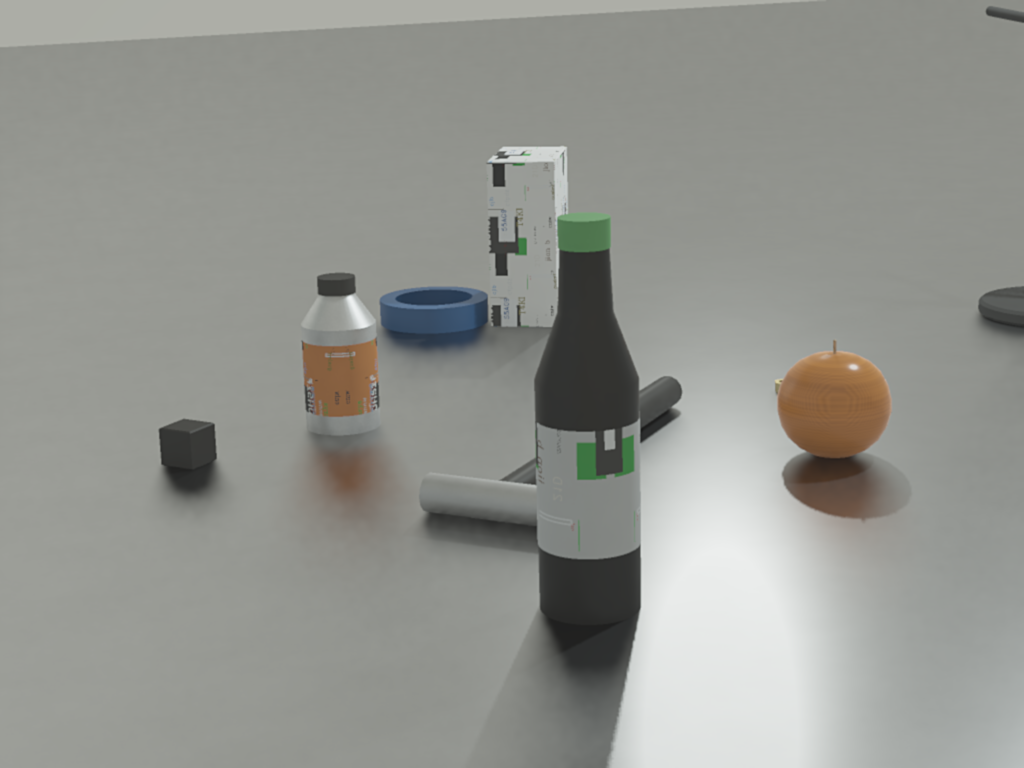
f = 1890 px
Input: The bottle at pixel x=340, y=360 to the box at pixel x=525, y=233, how far?
Output: 0.39m.
Input: how far between the block at pixel x=187, y=444 and the point at x=672, y=562
Output: 0.41m.
Input: For this image, determine the depth of the block at pixel x=187, y=444.
Output: 1.40m.
Input: Could you work out the distance between the point at x=148, y=73 and the point at x=819, y=589?
Output: 3.75m.
Input: What's the distance from my viewpoint to the box at pixel x=525, y=233?
Output: 1.80m.
